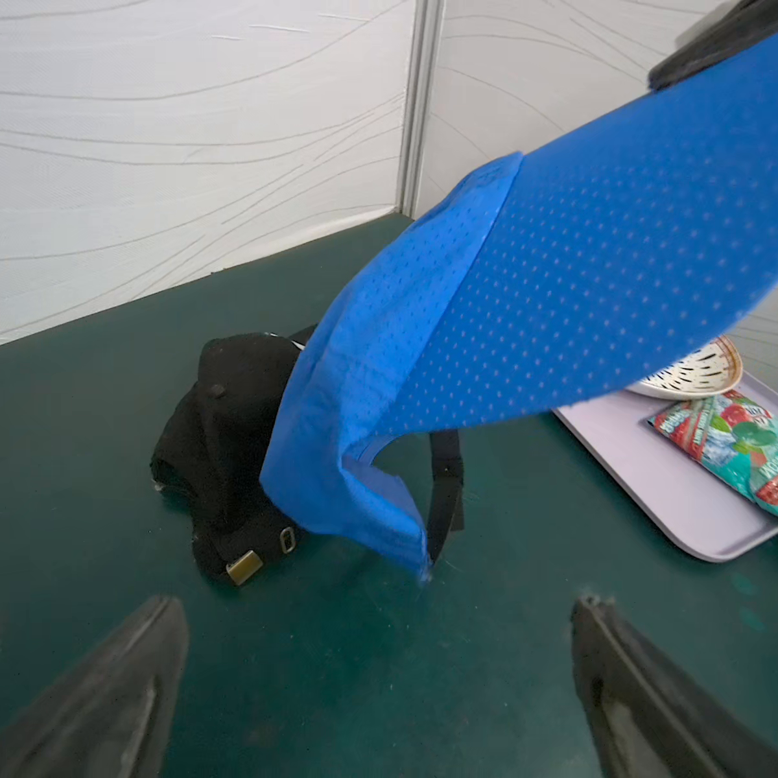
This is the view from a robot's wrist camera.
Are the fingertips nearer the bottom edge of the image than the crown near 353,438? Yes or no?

Yes.

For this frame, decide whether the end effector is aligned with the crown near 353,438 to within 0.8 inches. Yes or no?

Yes.

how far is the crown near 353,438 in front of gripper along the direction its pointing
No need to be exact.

2 inches or so.

